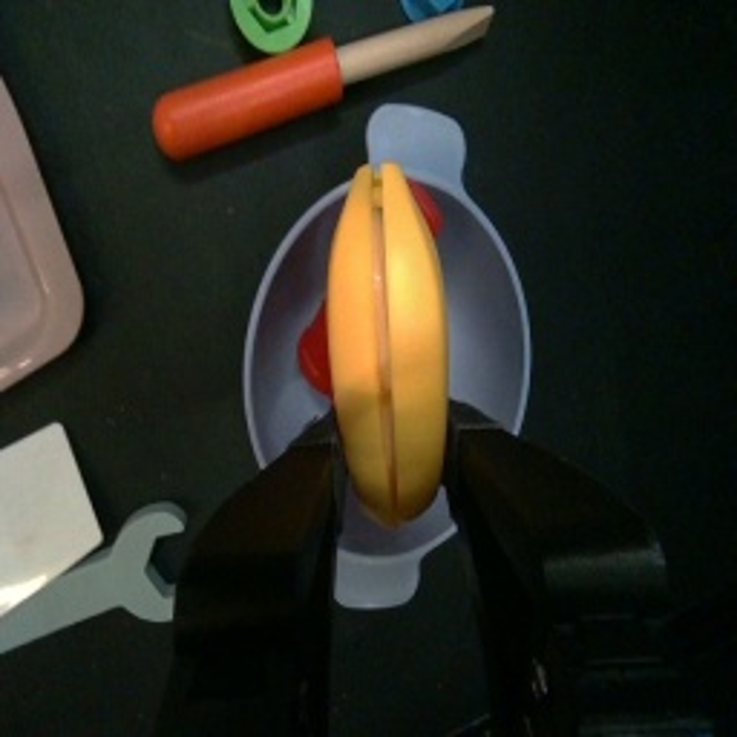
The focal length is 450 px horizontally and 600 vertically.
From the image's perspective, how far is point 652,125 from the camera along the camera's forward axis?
0.836ft

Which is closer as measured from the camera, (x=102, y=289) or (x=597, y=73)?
(x=102, y=289)

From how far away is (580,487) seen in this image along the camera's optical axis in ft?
0.285

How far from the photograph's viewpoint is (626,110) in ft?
0.818

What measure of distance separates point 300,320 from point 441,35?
113 millimetres

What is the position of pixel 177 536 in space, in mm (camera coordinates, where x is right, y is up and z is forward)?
(-95, -63, 220)

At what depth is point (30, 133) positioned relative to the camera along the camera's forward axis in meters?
0.180

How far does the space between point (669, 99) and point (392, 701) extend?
30.6 cm

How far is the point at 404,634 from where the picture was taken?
10.27 inches

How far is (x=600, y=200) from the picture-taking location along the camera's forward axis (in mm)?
253

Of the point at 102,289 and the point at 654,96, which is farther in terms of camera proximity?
the point at 654,96

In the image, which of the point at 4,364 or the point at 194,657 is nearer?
the point at 194,657

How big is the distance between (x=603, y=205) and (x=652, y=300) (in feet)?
0.187

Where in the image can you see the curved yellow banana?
[387, 335]

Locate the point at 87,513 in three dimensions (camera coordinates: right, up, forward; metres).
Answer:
(-0.127, -0.050, 0.201)

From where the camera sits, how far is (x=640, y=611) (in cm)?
7.1

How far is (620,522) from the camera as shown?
76mm

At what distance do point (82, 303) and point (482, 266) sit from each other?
17.0 centimetres
